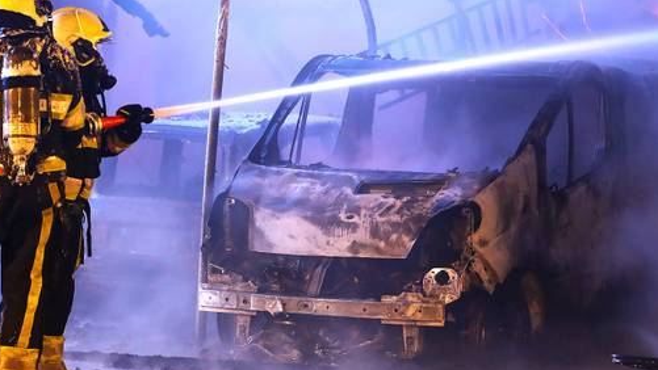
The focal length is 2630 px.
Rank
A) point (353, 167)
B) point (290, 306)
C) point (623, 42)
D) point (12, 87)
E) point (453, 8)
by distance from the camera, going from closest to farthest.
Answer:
point (12, 87) → point (290, 306) → point (353, 167) → point (623, 42) → point (453, 8)

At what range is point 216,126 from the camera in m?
18.9

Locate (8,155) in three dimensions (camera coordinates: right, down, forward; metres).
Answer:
(-1.39, -0.13, 11.40)

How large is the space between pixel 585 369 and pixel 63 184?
6558 millimetres

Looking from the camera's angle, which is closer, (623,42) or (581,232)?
(581,232)

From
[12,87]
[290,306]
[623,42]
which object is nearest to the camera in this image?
[12,87]

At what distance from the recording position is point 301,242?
53.3ft

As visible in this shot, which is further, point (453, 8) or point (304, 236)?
point (453, 8)

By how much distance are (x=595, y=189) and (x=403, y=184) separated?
2.50 meters

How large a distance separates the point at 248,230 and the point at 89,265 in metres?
9.09

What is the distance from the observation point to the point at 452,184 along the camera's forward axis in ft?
53.6

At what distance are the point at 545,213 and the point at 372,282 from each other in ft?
5.20

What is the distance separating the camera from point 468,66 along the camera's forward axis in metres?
19.0

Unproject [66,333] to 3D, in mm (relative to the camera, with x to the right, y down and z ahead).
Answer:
(-2079, 1180, 20874)

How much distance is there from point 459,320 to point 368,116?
3902 millimetres

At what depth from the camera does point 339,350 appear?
16.3 meters

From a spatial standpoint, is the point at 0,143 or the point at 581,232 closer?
the point at 0,143

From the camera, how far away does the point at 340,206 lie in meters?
16.3

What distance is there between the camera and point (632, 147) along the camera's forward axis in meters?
20.1

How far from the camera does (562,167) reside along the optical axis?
18216 mm

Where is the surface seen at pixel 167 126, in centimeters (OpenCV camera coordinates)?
(-195, -70, 3177)

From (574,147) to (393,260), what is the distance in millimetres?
2725

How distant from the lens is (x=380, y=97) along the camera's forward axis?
65.2ft
